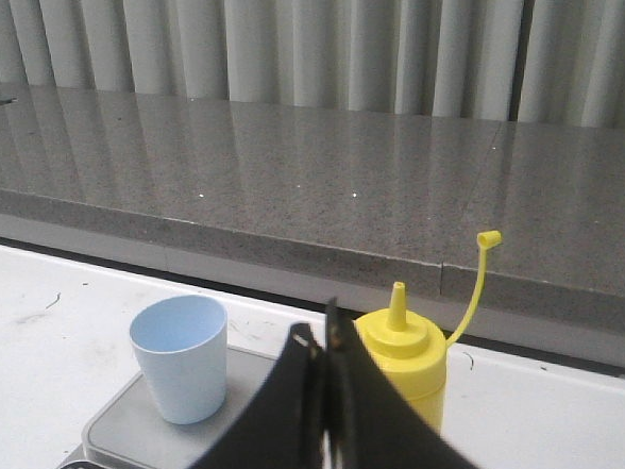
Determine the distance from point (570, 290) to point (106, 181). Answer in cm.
63.4 cm.

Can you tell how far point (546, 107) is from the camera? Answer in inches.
41.0 in.

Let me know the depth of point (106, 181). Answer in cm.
78.5 cm.

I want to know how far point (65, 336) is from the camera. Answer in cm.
60.4 cm.

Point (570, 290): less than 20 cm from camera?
No.

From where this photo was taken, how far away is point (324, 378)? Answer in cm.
9.3 cm.

